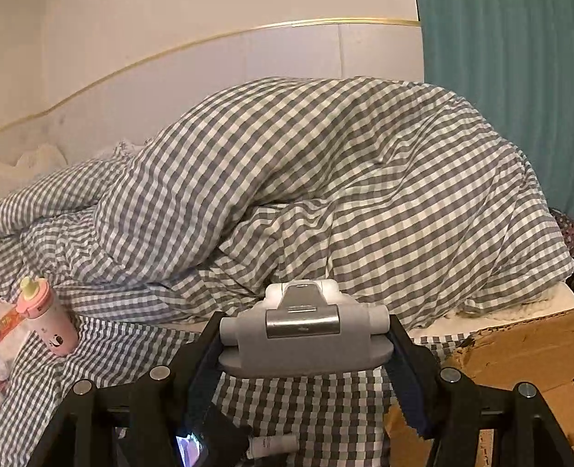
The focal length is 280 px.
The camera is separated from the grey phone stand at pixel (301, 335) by 9 cm.
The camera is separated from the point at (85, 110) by 116 cm.
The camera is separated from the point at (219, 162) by 32 cm.
